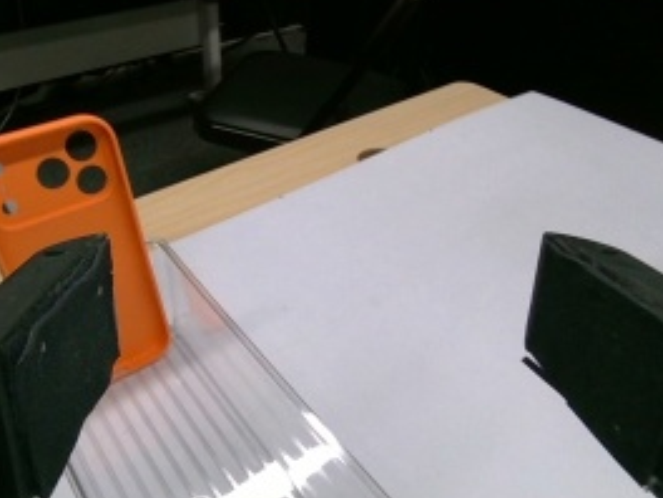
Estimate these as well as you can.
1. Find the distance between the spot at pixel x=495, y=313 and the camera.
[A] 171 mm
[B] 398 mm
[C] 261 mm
B
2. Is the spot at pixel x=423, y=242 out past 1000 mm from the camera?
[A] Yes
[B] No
B
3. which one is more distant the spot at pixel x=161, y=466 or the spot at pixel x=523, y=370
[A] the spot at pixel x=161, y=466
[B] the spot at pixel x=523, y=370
B
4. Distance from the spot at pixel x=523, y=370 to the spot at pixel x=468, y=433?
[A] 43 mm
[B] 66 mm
B
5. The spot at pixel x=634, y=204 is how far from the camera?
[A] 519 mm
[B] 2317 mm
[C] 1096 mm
A
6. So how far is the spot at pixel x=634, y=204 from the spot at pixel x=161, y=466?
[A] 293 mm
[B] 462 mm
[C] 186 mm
B
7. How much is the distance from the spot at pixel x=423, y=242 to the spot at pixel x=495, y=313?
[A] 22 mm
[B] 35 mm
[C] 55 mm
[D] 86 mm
D
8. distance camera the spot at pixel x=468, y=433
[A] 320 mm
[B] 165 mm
A
